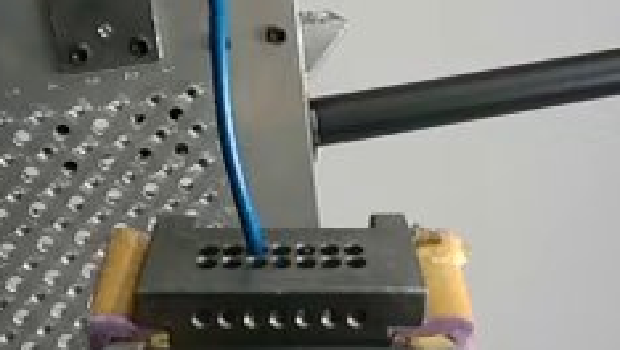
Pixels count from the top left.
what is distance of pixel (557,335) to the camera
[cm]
108.7 cm
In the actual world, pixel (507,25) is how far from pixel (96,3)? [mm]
630 mm
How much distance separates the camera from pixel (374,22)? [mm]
886 mm
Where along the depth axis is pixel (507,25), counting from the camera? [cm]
91.9 cm
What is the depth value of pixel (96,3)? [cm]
39.0 cm
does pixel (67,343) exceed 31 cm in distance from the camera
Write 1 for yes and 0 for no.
1
